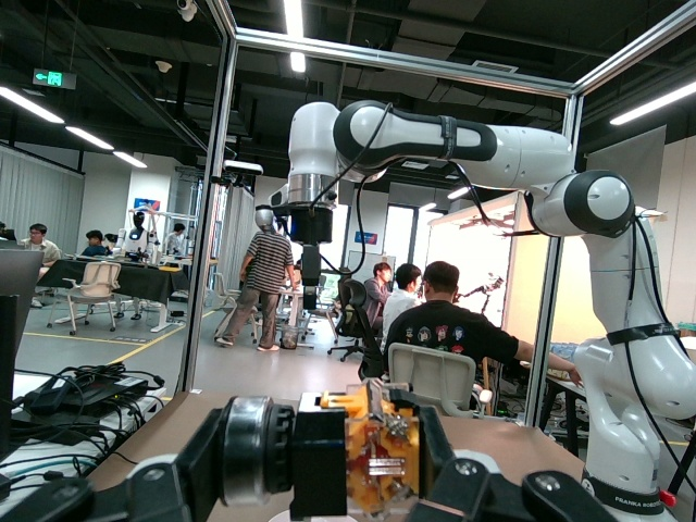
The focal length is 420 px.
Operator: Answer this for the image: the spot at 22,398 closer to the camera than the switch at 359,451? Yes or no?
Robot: No
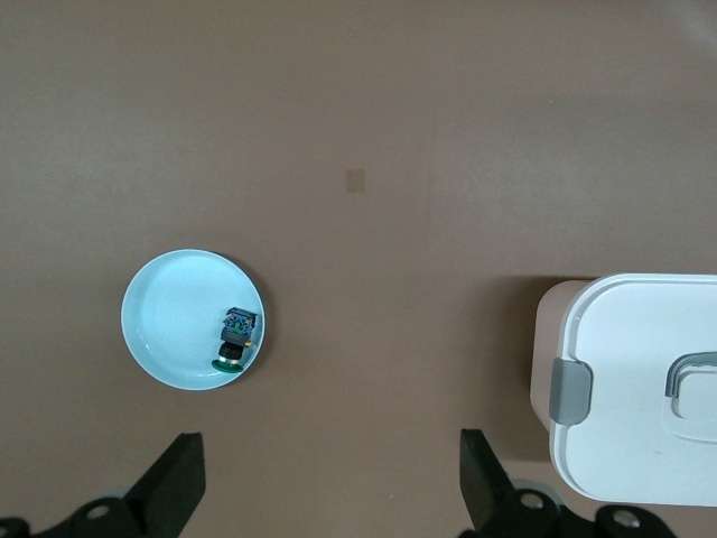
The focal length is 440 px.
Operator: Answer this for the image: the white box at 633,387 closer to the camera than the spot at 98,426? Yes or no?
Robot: Yes
